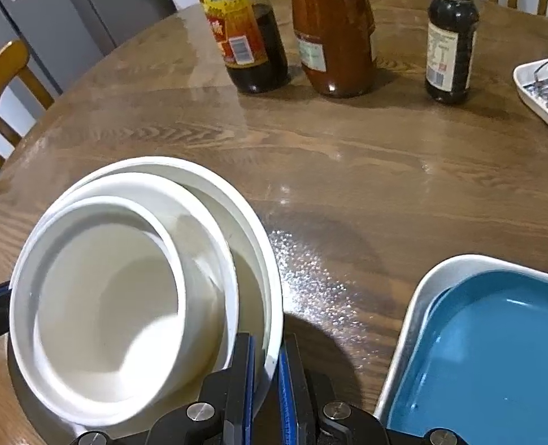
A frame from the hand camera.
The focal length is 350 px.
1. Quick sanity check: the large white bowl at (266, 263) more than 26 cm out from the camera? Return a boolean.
false
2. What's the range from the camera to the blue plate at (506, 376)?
~14.1 cm
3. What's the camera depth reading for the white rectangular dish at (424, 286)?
~17.1 cm
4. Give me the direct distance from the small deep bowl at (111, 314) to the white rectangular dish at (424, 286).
~15.7 cm
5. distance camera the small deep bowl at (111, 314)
~13.9 cm
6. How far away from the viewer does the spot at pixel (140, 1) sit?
~110.9 cm
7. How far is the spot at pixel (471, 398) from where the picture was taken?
~14.1 cm
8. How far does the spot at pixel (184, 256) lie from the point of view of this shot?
~10.9 cm
